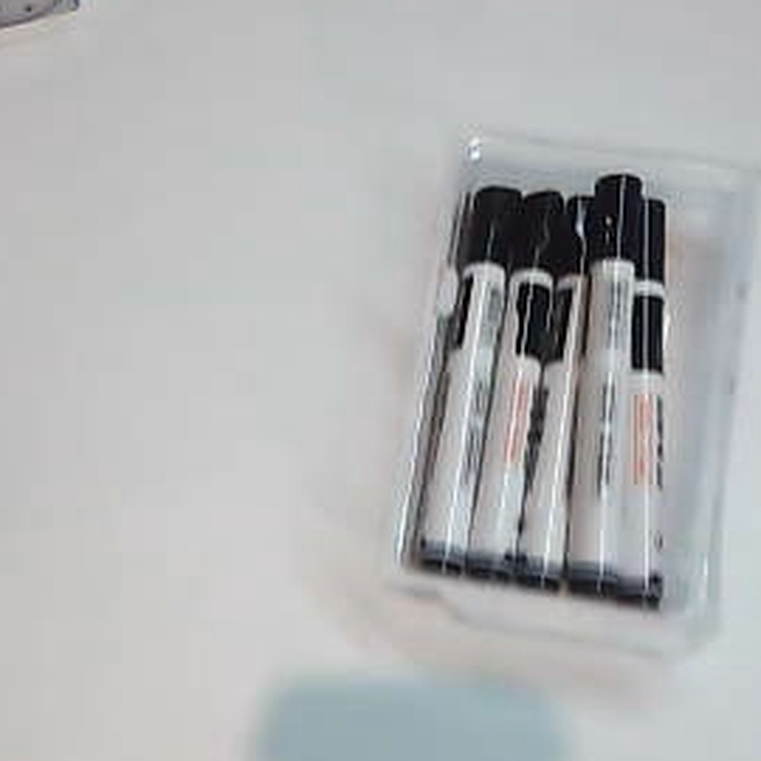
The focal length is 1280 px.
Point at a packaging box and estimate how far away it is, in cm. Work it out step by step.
Pixel: (720, 396)
Edges: (418, 379), (732, 411)
Size in the image = sqrt((732 - 418)**2 + (411 - 379)**2) = 316 px
True size ~ 10.4 cm
Depth = focal length * true size / size in the image = 1280 * 10.4 / 316 = 42.1 cm
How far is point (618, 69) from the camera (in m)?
0.469
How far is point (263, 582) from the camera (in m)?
0.423
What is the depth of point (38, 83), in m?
0.484
